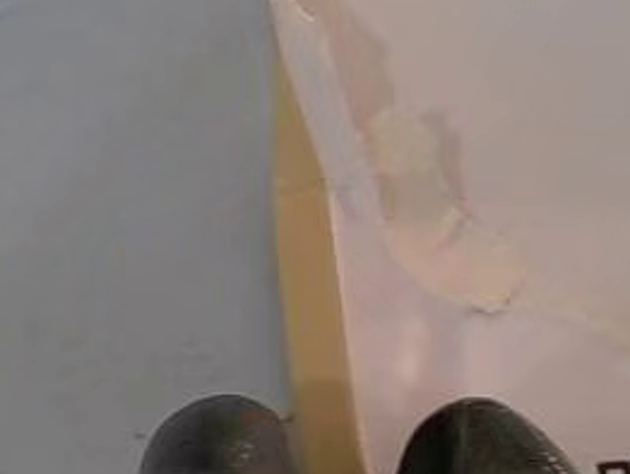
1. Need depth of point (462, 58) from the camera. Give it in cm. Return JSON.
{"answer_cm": 14.3}
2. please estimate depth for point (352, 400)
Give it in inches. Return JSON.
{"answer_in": 4.1}
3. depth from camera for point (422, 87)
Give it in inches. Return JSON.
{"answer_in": 5.5}
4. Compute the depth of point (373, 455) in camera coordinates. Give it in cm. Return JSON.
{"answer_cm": 10.0}
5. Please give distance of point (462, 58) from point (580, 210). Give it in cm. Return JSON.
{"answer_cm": 2.9}
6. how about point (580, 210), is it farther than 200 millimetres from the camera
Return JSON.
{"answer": false}
